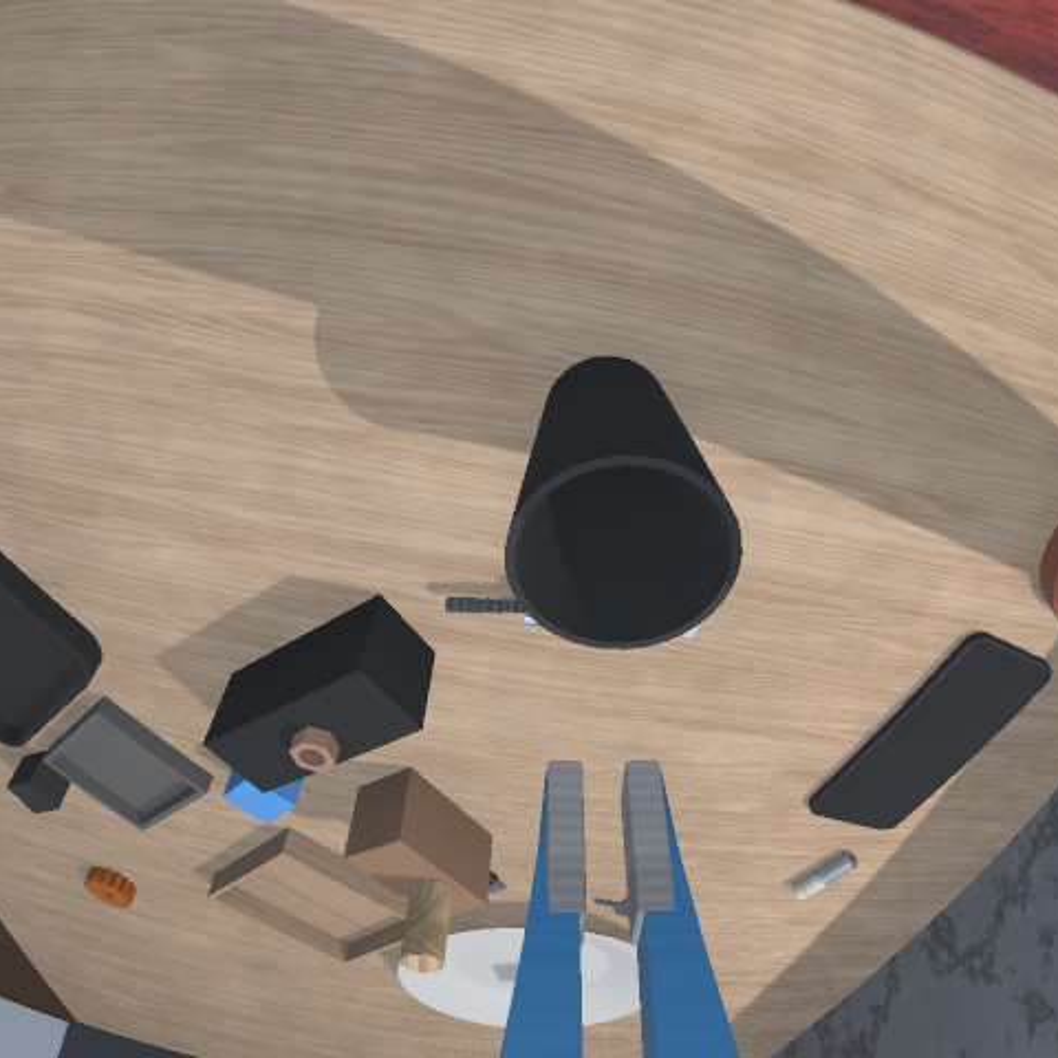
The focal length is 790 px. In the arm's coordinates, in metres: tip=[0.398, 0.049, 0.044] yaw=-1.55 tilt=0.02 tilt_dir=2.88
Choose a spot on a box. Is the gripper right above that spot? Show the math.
Box: pixel (327, 691)
Going straight down, the gripper lands at: (585, 466)
Gap right in the picture ≈ -0.105 m
Gap up in the picture ≈ -0.139 m
Picture right, in the arm's axes = (cos(yaw), sin(yaw)) = (cos(-1.55), sin(-1.55)) = (0.021, -1.000)
Picture up, in the arm's axes = (-sin(yaw), cos(yaw)) = (1.000, 0.021)
Move = gap right · picture right + gap up · picture up = -0.105 · (0.021, -1.000) + (-0.139) · (1.000, 0.021) = (-0.141, 0.102) m
New position = tip + move = (0.398, 0.049) + (-0.141, 0.102) = (0.257, 0.151) m
Length of the move = √((-0.141)² + 0.102²) = 0.174 m
Lined up (within 0.02 m)? 0.174 ≥ 0.02, so no
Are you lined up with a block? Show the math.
Block: pixel (258, 801)
Going straight down, the gripper lands at: (585, 466)
Gap right in the picture ≈ -0.172 m
Gap up in the picture ≈ -0.255 m
Picture right, in the arm's axes = (cos(yaw), sin(yaw)) = (cos(-1.55), sin(-1.55)) = (0.021, -1.000)
Picture up, in the arm's axes = (-sin(yaw), cos(yaw)) = (1.000, 0.021)
Move = gap right · picture right + gap up · picture up = -0.172 · (0.021, -1.000) + (-0.255) · (1.000, 0.021) = (-0.259, 0.167) m
New position = tip + move = (0.398, 0.049) + (-0.259, 0.167) = (0.139, 0.216) m
Length of the move = √((-0.259)² + 0.167²) = 0.308 m
Lined up (within 0.02 m)? 0.308 ≥ 0.02, so no
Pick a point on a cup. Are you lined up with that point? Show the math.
Cup: pixel (620, 521)
Going straight down, the gripper lands at: (585, 466)
Gap right in the picture ≈ 0.017 m
Gap up in the picture ≈ -0.056 m
Picture right, in the arm's axes = (cos(yaw), sin(yaw)) = (cos(-1.55), sin(-1.55)) = (0.021, -1.000)
Picture up, in the arm's axes = (-sin(yaw), cos(yaw)) = (1.000, 0.021)
Move = gap right · picture right + gap up · picture up = 0.017 · (0.021, -1.000) + (-0.056) · (1.000, 0.021) = (-0.056, -0.018) m
New position = tip + move = (0.398, 0.049) + (-0.056, -0.018) = (0.342, 0.031) m
Length of the move = √((-0.056)² + (-0.018)²) = 0.059 m
Lined up (within 0.02 m)? 0.059 ≥ 0.02, so no
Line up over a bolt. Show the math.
Bolt: pixel (488, 605)
Going straight down, the gripper lands at: (585, 466)
Gap right in the picture ≈ -0.037 m
Gap up in the picture ≈ -0.120 m
Picture right, in the arm's axes = (cos(yaw), sin(yaw)) = (cos(-1.55), sin(-1.55)) = (0.021, -1.000)
Picture up, in the arm's axes = (-sin(yaw), cos(yaw)) = (1.000, 0.021)
Move = gap right · picture right + gap up · picture up = -0.037 · (0.021, -1.000) + (-0.120) · (1.000, 0.021) = (-0.121, 0.034) m
New position = tip + move = (0.398, 0.049) + (-0.121, 0.034) = (0.277, 0.083) m
Length of the move = √((-0.121)² + 0.034²) = 0.126 m
Lined up already (within 0.02 m)? 0.126 ≥ 0.02, so no
